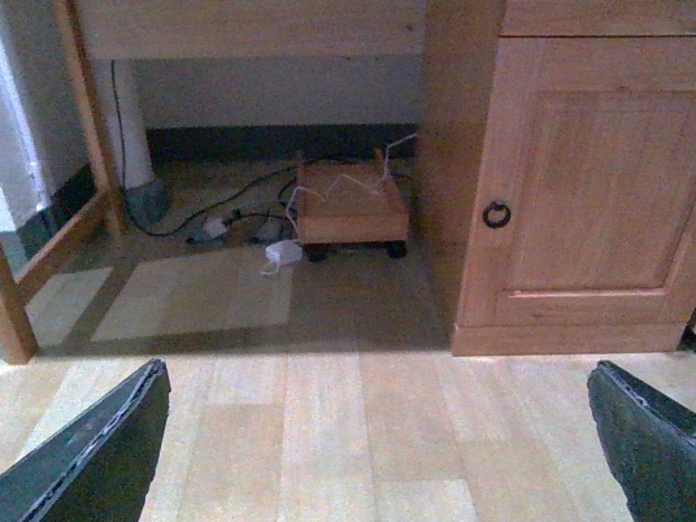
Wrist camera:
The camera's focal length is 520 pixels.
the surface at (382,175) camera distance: 144 centimeters
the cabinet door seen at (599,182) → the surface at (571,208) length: 5 centimeters
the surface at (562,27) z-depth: 67 centimeters
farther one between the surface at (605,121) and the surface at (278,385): The surface at (278,385)
